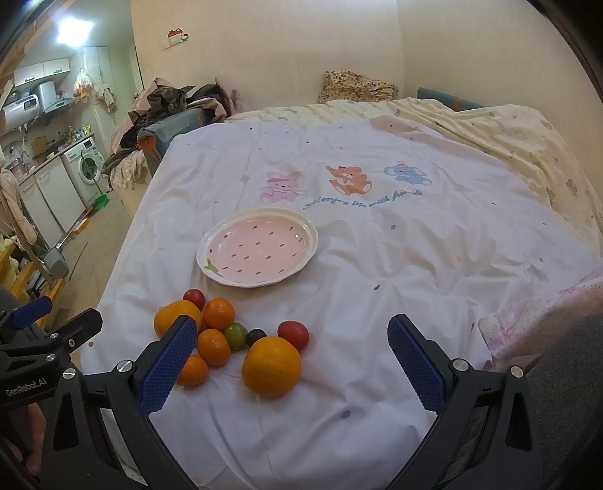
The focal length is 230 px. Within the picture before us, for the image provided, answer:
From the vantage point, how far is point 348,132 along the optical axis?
31.18 inches

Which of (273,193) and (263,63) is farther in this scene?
(263,63)

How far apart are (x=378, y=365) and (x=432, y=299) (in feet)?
0.397

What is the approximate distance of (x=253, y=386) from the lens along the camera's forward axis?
186 mm

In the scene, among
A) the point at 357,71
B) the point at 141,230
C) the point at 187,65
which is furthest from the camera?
the point at 357,71

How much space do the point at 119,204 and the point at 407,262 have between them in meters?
2.489

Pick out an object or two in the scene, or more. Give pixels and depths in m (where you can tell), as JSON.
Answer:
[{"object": "empty pink plate", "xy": [211, 241], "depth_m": 0.390}, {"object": "yellowish blanket", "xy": [509, 140]}]

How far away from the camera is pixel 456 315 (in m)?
0.224

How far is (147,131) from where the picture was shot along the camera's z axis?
19.71 inches

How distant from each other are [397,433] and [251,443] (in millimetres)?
137

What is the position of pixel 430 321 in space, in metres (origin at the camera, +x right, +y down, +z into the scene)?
(0.163, 0.083, 0.230)

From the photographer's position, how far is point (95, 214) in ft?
5.988

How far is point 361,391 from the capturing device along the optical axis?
18.7cm

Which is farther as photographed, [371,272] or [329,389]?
[371,272]

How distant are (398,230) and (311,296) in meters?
0.194

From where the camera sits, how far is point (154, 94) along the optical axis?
701 millimetres

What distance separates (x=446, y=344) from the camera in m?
0.200

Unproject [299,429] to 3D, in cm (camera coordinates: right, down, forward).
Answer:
(0.6, 16.5, 16.7)
